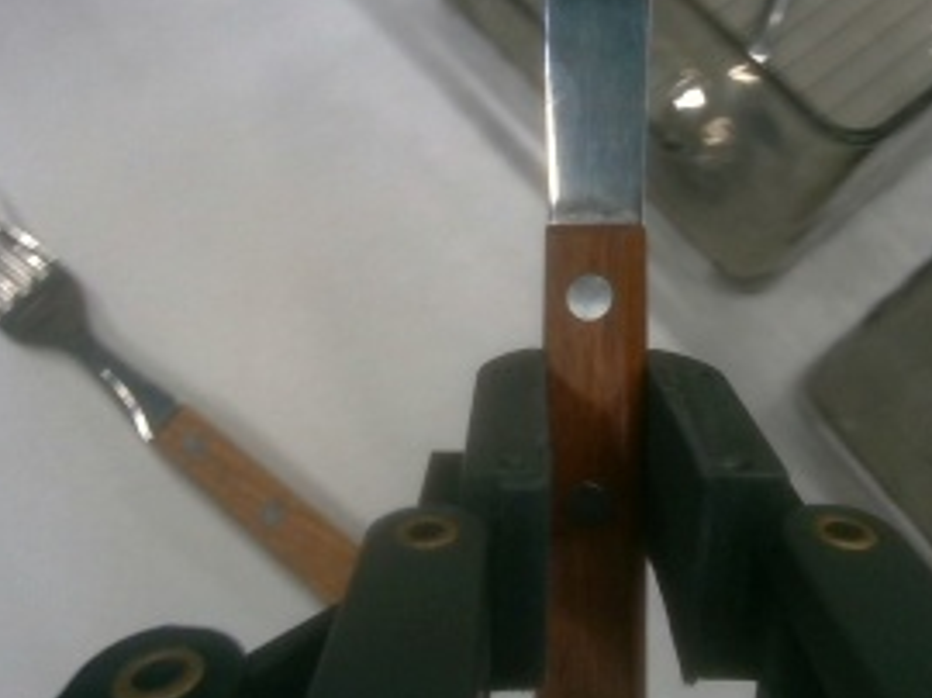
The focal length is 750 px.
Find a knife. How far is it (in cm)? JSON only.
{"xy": [595, 1], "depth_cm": 8.3}
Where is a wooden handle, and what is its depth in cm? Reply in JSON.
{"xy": [302, 540], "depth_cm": 18.3}
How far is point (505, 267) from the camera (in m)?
0.221
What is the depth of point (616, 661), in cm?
8.5
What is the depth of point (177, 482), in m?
0.199
